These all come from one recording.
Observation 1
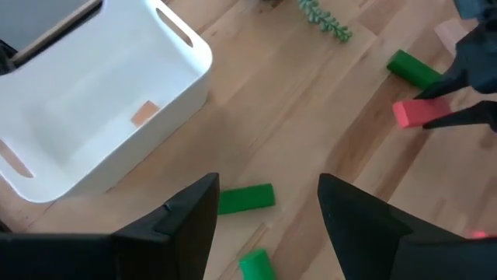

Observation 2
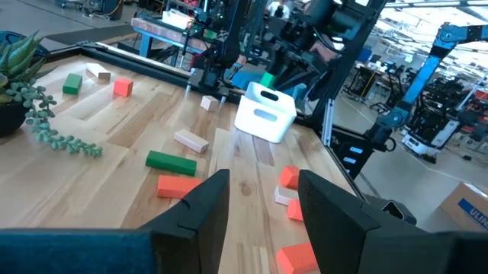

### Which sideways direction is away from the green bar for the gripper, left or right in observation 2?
Right.

